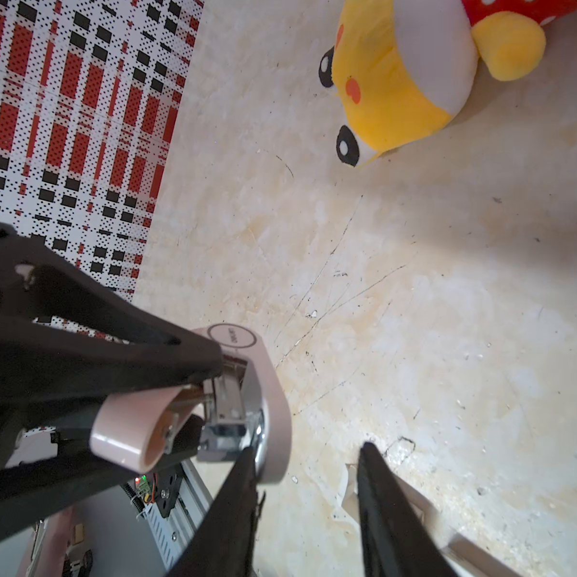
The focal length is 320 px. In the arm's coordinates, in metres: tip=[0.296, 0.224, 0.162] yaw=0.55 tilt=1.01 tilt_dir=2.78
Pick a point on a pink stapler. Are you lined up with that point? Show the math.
Pink stapler: pixel (274, 395)
Where the gripper would land if it went straight down: (471, 417)
Error right in the picture ≈ -0.018 m
Error up in the picture ≈ 0.018 m
Picture right, in the arm's axes = (cos(yaw), sin(yaw)) = (cos(0.55), sin(0.55)) = (0.853, 0.523)
Picture up, in the arm's axes = (-sin(yaw), cos(yaw)) = (-0.523, 0.853)
Move = error right × picture right + error up × picture up = -0.018 × (0.853, 0.523) + 0.018 × (-0.523, 0.853) = (-0.025, 0.006) m
Target = tip + move = (0.296, 0.224) + (-0.025, 0.006) = (0.271, 0.230) m
Length of the move = √((-0.025)² + 0.006²) = 0.026 m
Lined up (within 0.02 m)? 0.026 ≥ 0.02, so no
